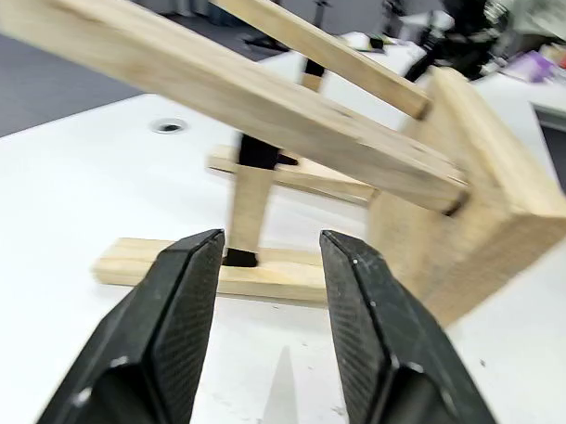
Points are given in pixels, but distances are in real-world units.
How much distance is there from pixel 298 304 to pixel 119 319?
0.17m

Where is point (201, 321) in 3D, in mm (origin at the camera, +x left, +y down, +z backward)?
(22, 30, -74)

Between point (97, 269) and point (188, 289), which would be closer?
point (188, 289)

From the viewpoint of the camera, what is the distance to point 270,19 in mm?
238

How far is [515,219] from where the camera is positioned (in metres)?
0.10

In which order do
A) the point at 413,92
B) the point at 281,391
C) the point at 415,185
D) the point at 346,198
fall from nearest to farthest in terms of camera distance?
the point at 415,185 < the point at 281,391 < the point at 413,92 < the point at 346,198

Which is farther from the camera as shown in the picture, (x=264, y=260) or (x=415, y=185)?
(x=264, y=260)

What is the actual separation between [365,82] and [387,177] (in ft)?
0.53

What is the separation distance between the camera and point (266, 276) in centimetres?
20.2

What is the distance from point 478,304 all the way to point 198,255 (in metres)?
0.14

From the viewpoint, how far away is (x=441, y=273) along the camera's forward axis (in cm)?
13.1

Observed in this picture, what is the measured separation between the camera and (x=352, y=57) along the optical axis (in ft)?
0.80

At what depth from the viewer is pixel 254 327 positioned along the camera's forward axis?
0.20m

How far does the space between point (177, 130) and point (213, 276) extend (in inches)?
16.01

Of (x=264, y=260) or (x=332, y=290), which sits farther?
(x=264, y=260)

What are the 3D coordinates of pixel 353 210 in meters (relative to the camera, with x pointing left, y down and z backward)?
(-0.081, -0.002, -0.321)

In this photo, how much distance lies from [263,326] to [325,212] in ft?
0.50

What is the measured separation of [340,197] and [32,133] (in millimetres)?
428

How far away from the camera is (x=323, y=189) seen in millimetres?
326

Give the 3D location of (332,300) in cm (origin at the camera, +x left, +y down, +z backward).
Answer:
(-1.6, 2.8, -8.8)

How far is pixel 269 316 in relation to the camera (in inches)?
8.13

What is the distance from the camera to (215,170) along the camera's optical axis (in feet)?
1.18

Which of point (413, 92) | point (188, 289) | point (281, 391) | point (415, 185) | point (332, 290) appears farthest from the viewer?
point (413, 92)
